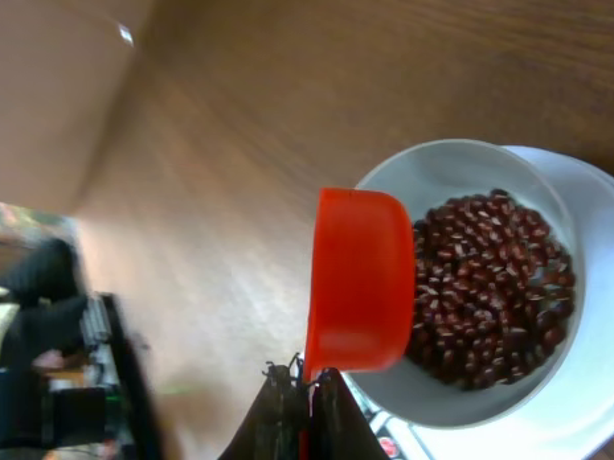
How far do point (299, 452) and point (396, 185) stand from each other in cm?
17.0

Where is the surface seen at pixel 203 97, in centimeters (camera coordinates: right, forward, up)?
(-13.7, 57.0, 17.6)

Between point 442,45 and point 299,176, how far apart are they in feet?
0.518

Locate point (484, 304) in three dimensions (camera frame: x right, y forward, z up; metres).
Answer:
(0.082, 0.195, -0.034)

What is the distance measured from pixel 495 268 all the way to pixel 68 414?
1.545 ft

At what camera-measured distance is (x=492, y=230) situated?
0.202 meters

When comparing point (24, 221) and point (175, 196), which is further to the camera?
point (24, 221)

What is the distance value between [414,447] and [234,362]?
211 mm

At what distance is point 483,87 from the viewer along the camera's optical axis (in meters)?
0.275

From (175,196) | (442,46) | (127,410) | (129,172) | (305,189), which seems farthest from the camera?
(129,172)

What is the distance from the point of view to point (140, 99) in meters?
0.746

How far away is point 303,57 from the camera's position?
423 mm

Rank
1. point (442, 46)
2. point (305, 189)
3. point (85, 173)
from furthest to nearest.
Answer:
point (85, 173)
point (305, 189)
point (442, 46)

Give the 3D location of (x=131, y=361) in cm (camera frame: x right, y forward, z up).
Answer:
(-22.9, 56.2, -17.2)

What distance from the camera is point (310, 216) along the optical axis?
36.9 centimetres

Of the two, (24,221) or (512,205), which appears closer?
(512,205)

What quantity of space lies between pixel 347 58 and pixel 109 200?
547 mm

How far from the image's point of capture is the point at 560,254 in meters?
0.180

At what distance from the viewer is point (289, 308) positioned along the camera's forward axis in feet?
1.198

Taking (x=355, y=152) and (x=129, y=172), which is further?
(x=129, y=172)

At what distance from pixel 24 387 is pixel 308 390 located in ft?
1.556

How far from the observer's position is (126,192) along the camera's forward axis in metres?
0.703

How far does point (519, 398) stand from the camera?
0.155 metres
